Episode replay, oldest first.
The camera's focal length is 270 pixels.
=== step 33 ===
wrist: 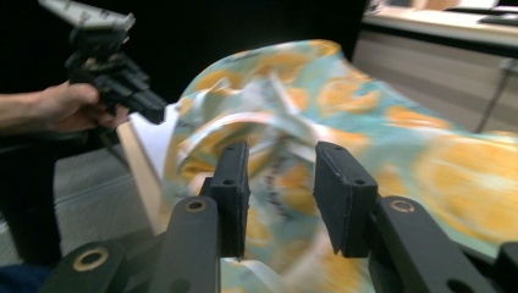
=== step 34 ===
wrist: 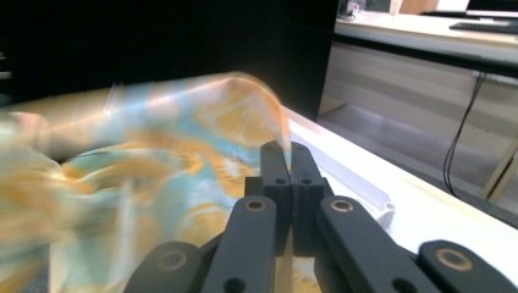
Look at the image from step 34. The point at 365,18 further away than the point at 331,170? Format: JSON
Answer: {"estimate": true}
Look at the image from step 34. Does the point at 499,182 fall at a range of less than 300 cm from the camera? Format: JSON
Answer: {"estimate": true}
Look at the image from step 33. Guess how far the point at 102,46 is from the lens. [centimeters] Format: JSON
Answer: {"estimate_cm": 29.7}
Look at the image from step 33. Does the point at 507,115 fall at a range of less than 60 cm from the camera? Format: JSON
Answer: {"estimate": false}
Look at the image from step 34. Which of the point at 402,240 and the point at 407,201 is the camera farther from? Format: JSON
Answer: {"estimate": "point at 407,201"}
